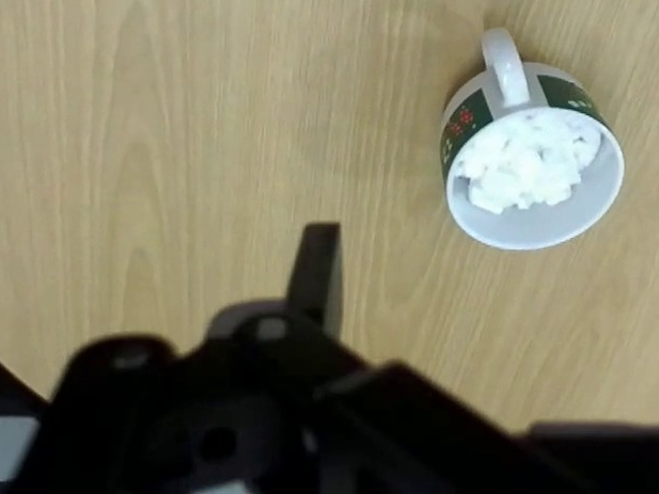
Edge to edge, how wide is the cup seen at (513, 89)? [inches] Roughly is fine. 5 inches
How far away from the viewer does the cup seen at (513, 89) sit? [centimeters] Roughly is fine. Roughly 49 centimeters from the viewpoint.
